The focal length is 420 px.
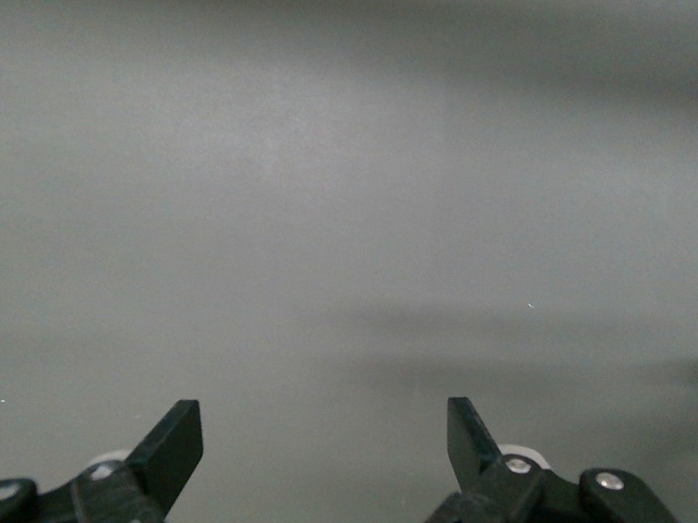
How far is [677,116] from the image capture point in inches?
20.24

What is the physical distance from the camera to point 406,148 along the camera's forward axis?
525 millimetres

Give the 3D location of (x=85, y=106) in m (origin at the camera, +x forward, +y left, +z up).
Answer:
(0.523, 0.333, 0.200)

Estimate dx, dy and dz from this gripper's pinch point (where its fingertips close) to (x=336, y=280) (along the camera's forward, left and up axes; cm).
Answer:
(38.6, 1.0, 4.4)

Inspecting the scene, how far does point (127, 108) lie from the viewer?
1.715 feet

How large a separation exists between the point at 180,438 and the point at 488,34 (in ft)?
1.79

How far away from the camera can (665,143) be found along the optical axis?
519mm

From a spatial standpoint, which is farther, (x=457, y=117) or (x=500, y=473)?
(x=457, y=117)

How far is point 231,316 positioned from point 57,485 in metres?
0.36

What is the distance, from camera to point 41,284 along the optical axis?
21.91 inches

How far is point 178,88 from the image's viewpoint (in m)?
0.52

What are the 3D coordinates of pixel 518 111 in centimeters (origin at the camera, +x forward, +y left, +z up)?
(51.7, -20.4, 19.0)

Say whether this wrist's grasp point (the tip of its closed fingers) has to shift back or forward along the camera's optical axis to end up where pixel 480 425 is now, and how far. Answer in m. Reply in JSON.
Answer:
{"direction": "back", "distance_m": 0.036}

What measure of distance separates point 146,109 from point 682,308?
0.73 m

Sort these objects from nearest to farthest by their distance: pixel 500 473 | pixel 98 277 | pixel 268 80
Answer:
pixel 500 473
pixel 268 80
pixel 98 277

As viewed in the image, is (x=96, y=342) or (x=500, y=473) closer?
(x=500, y=473)

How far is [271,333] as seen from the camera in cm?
56.2

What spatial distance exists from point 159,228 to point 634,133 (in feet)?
2.00

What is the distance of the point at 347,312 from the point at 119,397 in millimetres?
338

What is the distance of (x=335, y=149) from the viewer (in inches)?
20.73

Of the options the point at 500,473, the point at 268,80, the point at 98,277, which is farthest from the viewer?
the point at 98,277

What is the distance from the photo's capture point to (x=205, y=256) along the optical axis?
1.799 ft

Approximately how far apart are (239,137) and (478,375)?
438mm

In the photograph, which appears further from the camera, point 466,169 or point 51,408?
point 51,408

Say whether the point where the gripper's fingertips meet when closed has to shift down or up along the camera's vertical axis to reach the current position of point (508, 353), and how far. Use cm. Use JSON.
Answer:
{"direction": "down", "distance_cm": 5.4}

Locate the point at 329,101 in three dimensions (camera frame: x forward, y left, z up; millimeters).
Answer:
(518, 28, 202)

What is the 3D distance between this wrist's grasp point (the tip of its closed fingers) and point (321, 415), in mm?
438
